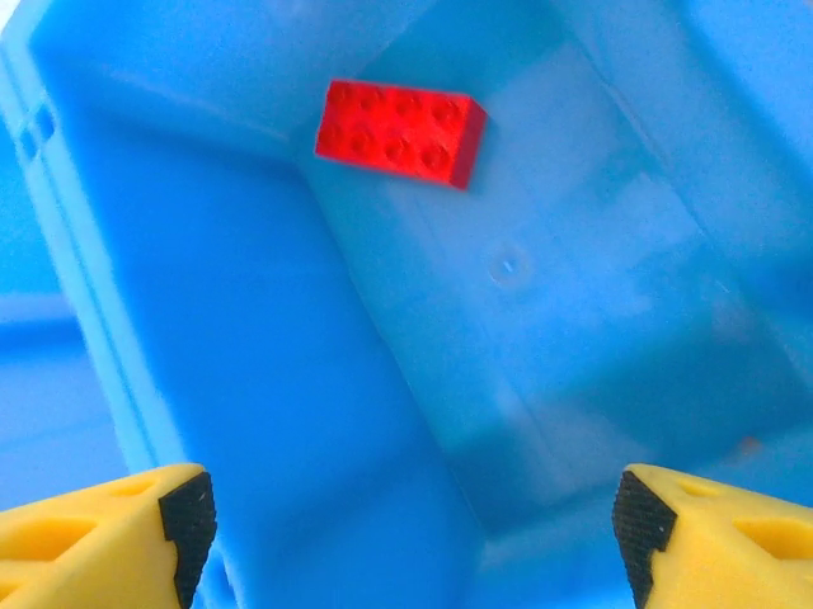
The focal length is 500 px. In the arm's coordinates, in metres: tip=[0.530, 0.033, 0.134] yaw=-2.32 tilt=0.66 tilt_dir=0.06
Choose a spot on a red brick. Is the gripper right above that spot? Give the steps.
Red brick: at (400, 131)
Where the gripper would land: (551, 388)
Error right in the image: about -0.051 m
Error up in the image: about 0.097 m
Image right, in the arm's axes = (cos(yaw), sin(yaw)) = (cos(-2.32), sin(-2.32)) = (-0.681, -0.732)
Image up, in the arm's axes = (-sin(yaw), cos(yaw)) = (0.732, -0.681)
Move = error right * image right + error up * image up = -0.051 * (-0.681, -0.732) + 0.097 * (0.732, -0.681) = (0.106, -0.029) m
New position = tip + move = (0.530, 0.033) + (0.106, -0.029) = (0.636, 0.004) m
Length of the move = sqrt(0.106^2 + (-0.029)^2) = 0.110 m
Lined up (within 0.02 m)? 0.110 >= 0.02, so no
